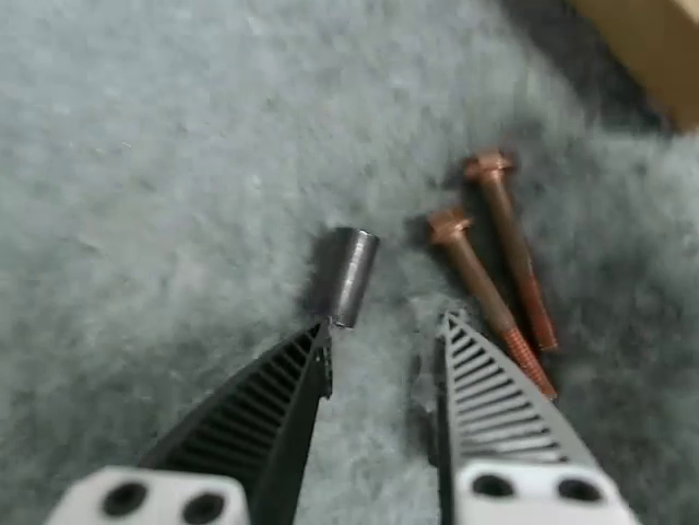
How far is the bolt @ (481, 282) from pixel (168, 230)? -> 130 millimetres.
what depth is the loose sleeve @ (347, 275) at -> 184 millimetres.
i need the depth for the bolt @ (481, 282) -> 182 millimetres.
